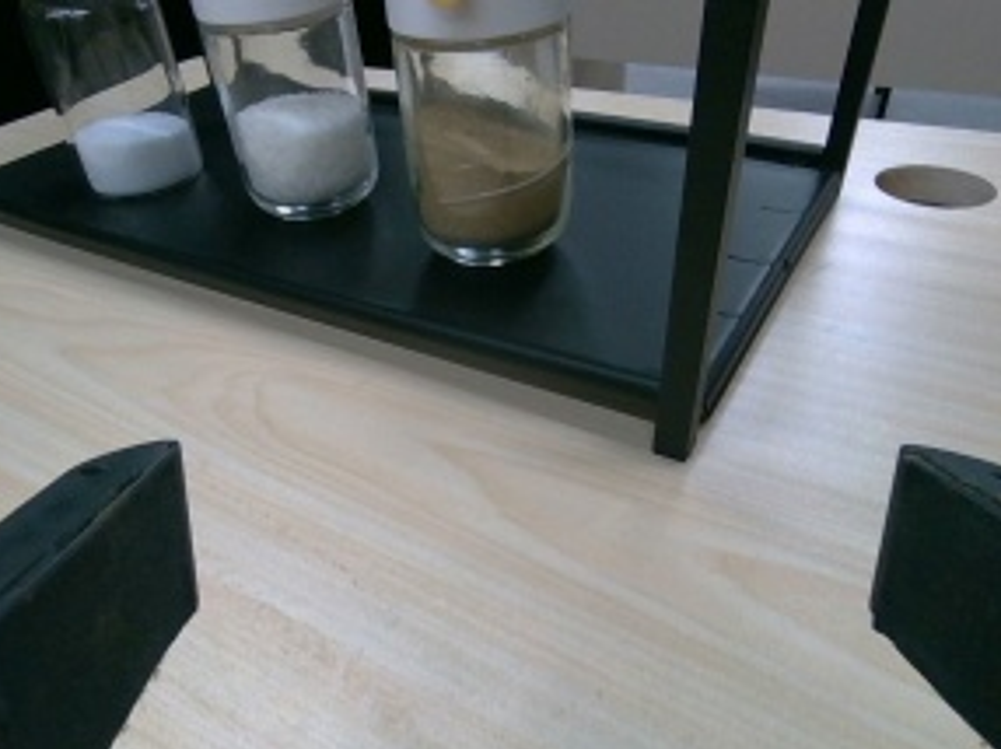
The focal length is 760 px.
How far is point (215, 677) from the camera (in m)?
0.173
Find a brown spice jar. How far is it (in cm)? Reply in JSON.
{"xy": [481, 134], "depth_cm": 24.7}
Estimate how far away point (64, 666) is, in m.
0.062
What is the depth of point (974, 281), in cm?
28.0
